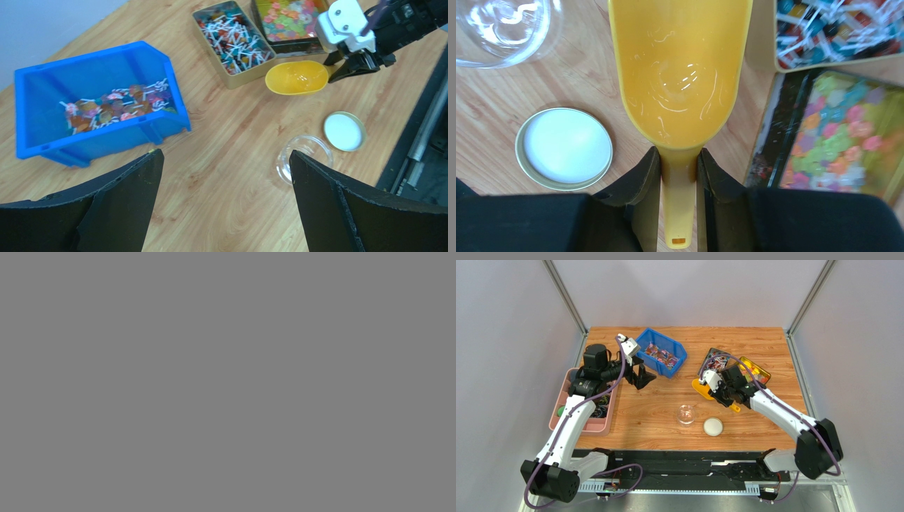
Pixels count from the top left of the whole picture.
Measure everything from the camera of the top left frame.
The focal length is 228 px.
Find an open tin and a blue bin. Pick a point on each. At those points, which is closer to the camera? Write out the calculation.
Open tin: pixel (247, 73), depth ≈ 46.0 cm
Blue bin: pixel (95, 57), depth ≈ 37.6 cm
Comparison: 37.6 < 46.0
Closer: blue bin
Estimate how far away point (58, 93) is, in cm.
41.5
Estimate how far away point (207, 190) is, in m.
0.407
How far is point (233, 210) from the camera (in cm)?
39.7
